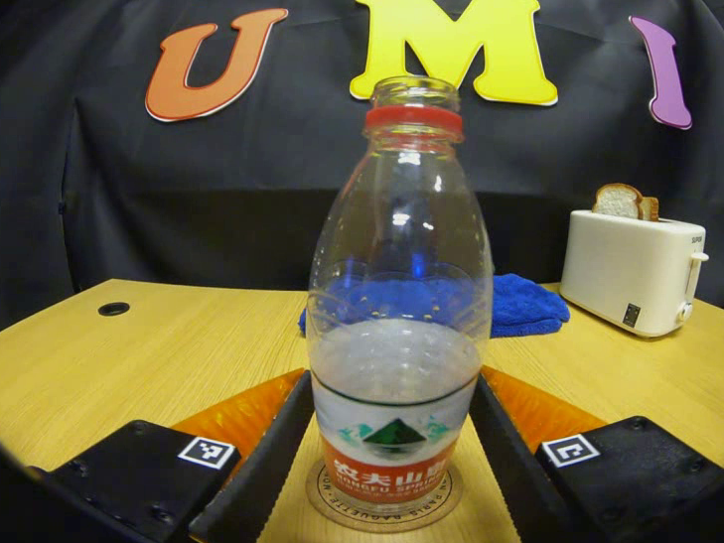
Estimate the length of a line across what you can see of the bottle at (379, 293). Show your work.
True span ≈ 6.0 cm
Edge pixels: (309, 289), (491, 300)
Span in pixels = √((491 - 309)² + (300 - 289)²) = 182 px
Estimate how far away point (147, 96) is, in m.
0.42
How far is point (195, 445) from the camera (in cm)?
6.1
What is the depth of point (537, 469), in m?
0.06
